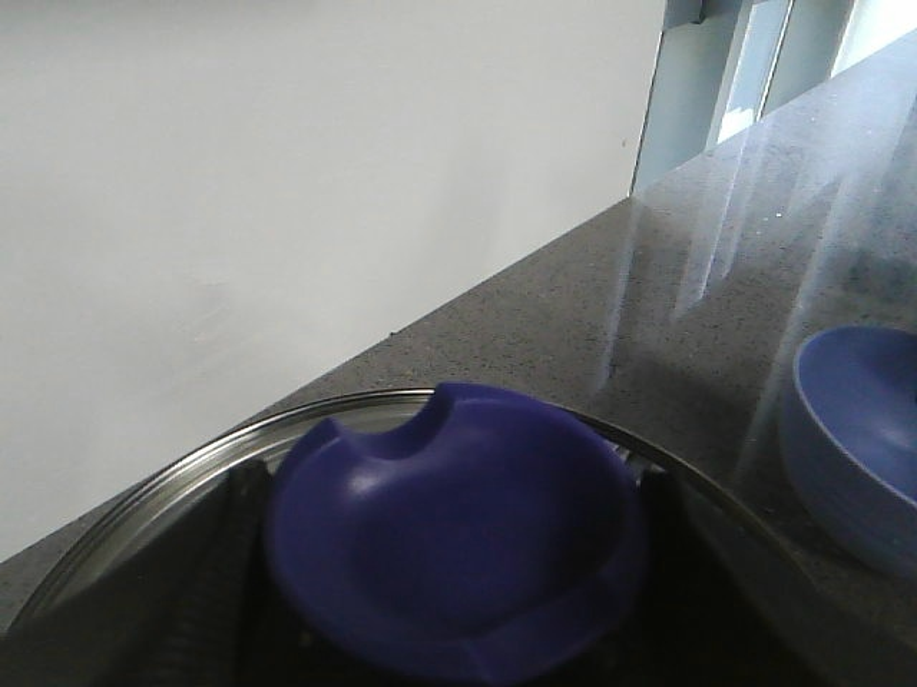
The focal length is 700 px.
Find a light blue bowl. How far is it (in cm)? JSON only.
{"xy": [848, 414], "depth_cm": 39.6}
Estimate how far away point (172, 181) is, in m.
0.33
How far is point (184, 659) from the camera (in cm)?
8.8
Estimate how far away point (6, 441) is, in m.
0.32
